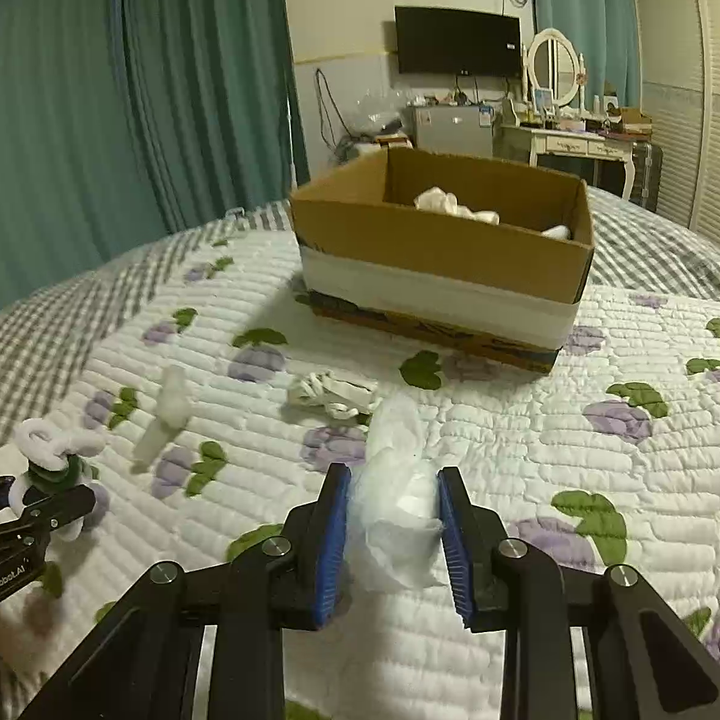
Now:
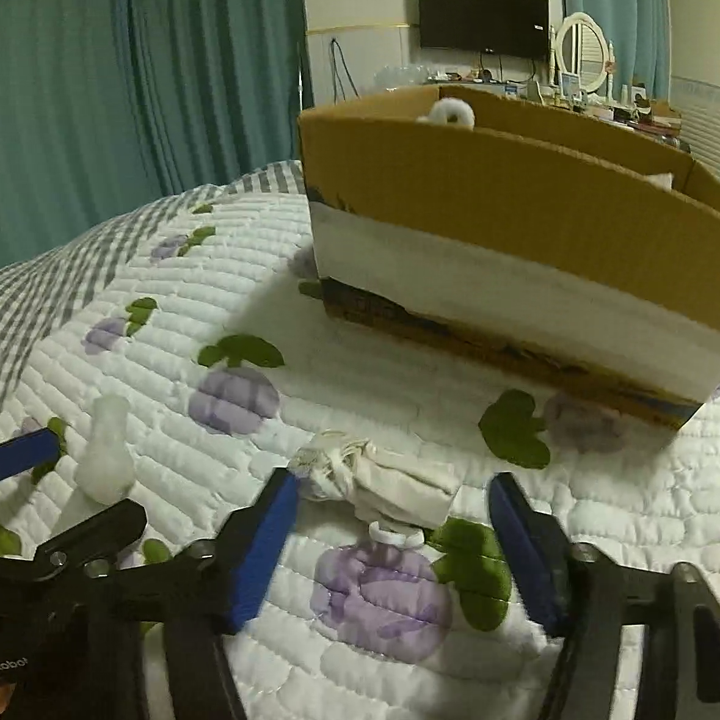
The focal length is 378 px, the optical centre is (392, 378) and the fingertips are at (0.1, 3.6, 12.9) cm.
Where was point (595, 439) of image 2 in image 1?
[473, 374]
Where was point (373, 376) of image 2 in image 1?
[340, 346]
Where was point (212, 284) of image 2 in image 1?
[235, 298]
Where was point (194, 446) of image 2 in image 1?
[232, 390]
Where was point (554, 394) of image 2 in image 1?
[453, 352]
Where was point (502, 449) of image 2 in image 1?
[412, 380]
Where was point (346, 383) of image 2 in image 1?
[324, 351]
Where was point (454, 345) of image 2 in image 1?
[389, 327]
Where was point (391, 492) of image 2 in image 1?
[342, 391]
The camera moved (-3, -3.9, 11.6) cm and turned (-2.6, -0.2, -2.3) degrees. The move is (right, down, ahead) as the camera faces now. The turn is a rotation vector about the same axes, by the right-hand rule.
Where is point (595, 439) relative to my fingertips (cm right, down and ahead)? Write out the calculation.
Same point in image 1: (473, 374)
Lens distortion: too large to triangulate
Depth by eye ≈ 14.9 cm
Right of the camera ≈ 9.1 cm
Down from the camera ≈ 2.7 cm
From the fingertips = (right, down, depth) - fingertips = (9.1, 2.7, 14.9) - (0.1, 3.6, 12.9) = (9.0, -0.9, 2.0) cm
Is that point where the fingertips would close? no
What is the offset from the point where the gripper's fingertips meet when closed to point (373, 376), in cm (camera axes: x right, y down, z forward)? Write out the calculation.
Same point in image 1: (340, 346)
Lens distortion: small
With the camera's turn undone = (340, 346) rotated by (2.6, 0.2, 2.3) degrees = (343, 327)
Parallax in y = 327 - 376 = -49 px
Pixels from centre = 327 - 378 = -51 px
Depth = (focal length · move down - pixels from centre · move ahead) / parallax = (378 · (-3.9) - (-51) · 11.6) / (-49) = (-1474.2 - (-591.6)) / (-49) = -882.6 / (-49) = 18.0 cm
Right of the camera = (x - centre x) · depth / focal length = (373 - 392) · 18.0 / 378 = -0.9 cm
Down from the camera = (y - centre y) · depth / focal length = (376 - 378) · 18.0 / 378 = -0.1 cm
From the fingertips = (right, down, depth) - fingertips = (-0.9, -0.1, 18.0) - (0.1, 3.6, 12.9) = (-1.0, -3.7, 5.1) cm
Is that point where the fingertips would close? no
